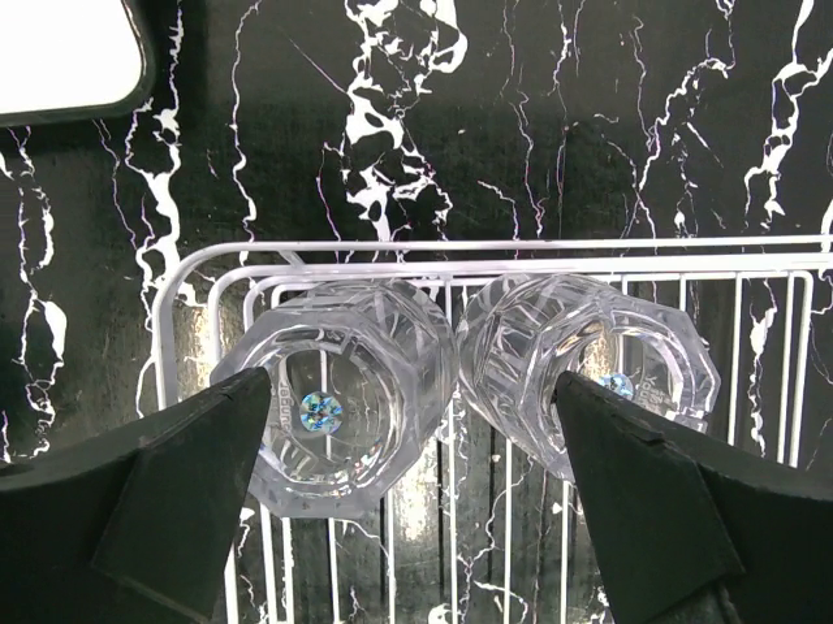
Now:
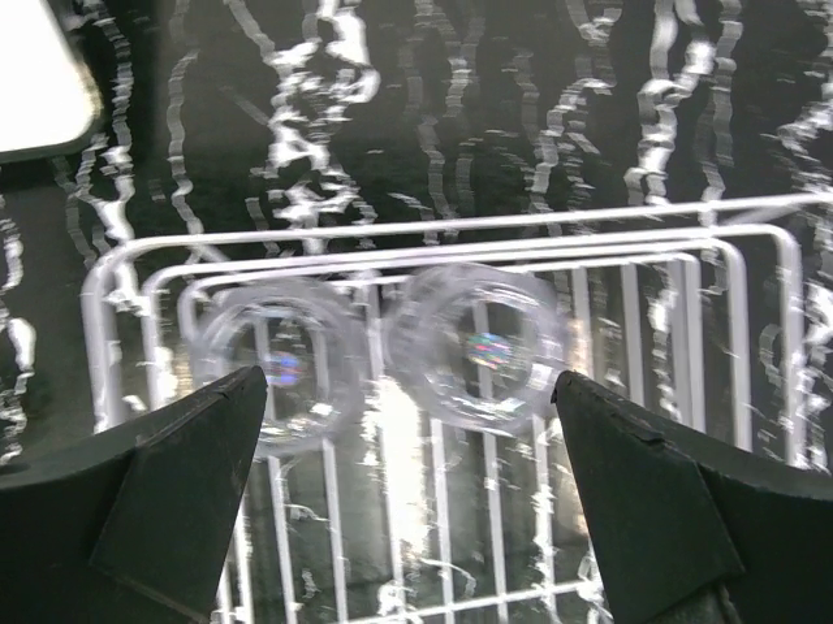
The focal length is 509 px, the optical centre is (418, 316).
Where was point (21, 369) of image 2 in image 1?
[56, 357]
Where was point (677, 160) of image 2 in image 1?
[794, 159]
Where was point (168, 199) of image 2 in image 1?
[222, 174]
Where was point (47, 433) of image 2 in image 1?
[78, 428]
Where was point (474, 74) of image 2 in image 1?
[574, 46]
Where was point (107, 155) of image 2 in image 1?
[154, 119]
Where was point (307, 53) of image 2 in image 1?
[391, 10]
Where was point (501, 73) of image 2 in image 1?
[607, 46]
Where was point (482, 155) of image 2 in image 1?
[579, 142]
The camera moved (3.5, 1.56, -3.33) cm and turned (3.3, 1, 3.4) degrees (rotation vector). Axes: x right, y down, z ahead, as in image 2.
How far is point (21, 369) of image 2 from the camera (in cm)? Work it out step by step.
In image 1: (56, 357)
Lens distortion: small
With the camera's turn undone = (56, 357) rotated by (-3.3, -1, -3.4) degrees = (44, 410)
Parallax in y = 410 - 369 = 41 px
Pixels from centre = 410 - 316 = 94 px
Depth = (focal length · move down - pixels from centre · move ahead) / parallax = (509 · 1.56 - 94 · (-3.33)) / 41 = (794.04 - (-313.02)) / 41 = 1107.06 / 41 = 27.0 cm
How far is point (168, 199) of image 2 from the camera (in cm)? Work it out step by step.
In image 1: (222, 174)
Lens distortion: small
With the camera's turn undone = (222, 174) rotated by (-3.3, -1, -3.4) degrees = (207, 216)
Parallax in x = 207 - 168 = 39 px
Pixels from centre = 207 - 418 = -211 px
Depth = (focal length · move right - pixels from centre · move ahead) / parallax = (509 · 3.5 - (-211) · (-3.33)) / 39 = (1781.5 - 702.63) / 39 = 1078.87 / 39 = 27.7 cm
